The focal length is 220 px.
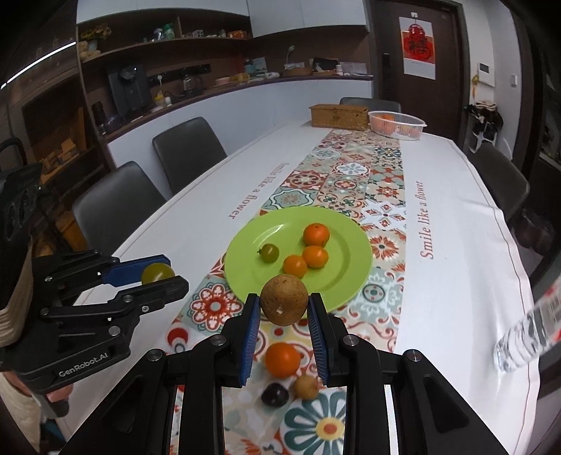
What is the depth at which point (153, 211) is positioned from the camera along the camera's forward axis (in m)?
0.786

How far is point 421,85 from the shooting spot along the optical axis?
1.375 m

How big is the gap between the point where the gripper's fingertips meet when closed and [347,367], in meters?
0.067

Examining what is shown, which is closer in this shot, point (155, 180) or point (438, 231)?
point (438, 231)

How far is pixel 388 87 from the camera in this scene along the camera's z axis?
156.0 cm

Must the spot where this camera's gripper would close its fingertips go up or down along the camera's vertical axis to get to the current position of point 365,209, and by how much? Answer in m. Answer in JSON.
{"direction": "up", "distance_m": 0.098}

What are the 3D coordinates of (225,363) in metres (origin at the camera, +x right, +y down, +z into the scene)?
(-0.022, 0.045, 0.069)

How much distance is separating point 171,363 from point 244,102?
1.715 m

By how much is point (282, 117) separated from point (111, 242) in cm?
179.2

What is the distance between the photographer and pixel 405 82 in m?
1.435

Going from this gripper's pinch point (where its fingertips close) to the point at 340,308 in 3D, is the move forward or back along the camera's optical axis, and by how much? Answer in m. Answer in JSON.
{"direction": "forward", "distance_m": 0.133}

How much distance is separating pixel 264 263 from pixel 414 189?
1.296 feet

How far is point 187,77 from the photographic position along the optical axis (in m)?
1.179

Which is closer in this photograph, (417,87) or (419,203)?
(419,203)

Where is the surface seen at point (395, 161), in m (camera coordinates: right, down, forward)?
(0.337, -0.242, 0.561)

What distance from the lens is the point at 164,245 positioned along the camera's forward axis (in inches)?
15.96

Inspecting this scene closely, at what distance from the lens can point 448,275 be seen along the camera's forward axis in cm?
26.3

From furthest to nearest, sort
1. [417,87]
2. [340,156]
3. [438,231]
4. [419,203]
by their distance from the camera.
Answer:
[417,87] > [340,156] > [419,203] > [438,231]

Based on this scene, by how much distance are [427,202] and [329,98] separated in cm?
162.0

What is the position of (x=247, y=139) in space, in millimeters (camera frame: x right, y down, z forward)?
(-278, -776, 1500)

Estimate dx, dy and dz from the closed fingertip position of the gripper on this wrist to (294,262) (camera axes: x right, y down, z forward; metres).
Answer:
(0.013, -0.007, 0.160)

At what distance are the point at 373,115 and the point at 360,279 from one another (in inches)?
33.89

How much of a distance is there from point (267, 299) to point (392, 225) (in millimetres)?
328

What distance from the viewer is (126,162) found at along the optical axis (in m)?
0.754

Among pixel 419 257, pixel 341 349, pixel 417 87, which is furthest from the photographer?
pixel 417 87

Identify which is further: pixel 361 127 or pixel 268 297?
pixel 361 127

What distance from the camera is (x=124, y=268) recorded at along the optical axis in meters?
0.131
